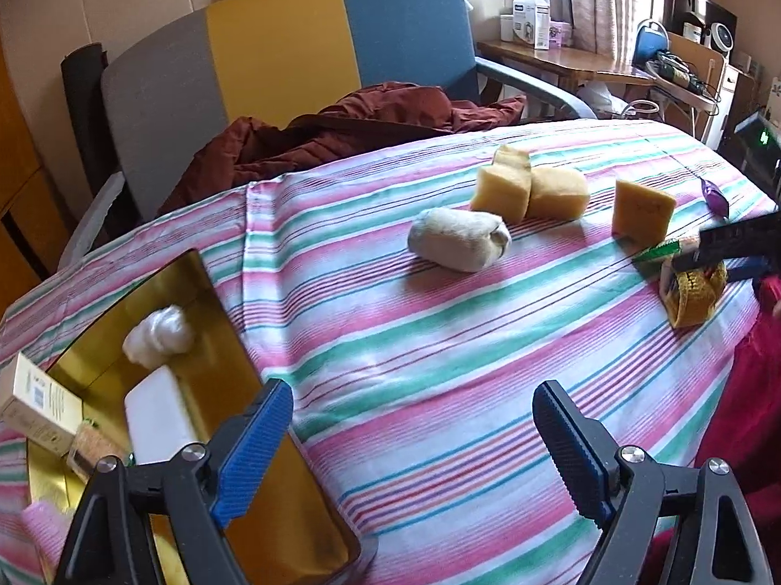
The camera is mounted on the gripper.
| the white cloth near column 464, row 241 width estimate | 5 cm |
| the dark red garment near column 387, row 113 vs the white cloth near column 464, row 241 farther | The dark red garment |
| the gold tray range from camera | 15 cm |
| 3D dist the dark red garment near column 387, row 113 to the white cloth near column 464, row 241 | 38 cm |
